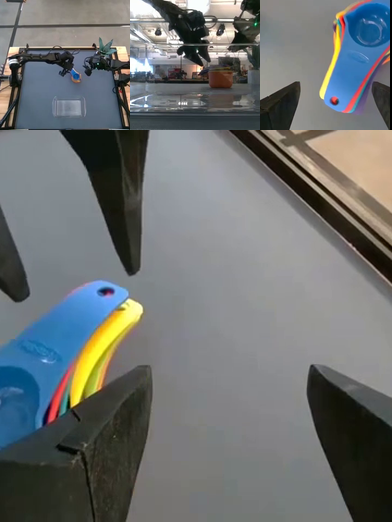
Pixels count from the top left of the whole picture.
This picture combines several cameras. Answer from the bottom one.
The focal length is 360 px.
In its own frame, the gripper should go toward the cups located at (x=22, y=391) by 3.9 in left and 1.3 in down.
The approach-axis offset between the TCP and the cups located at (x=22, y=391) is 2.2 in.
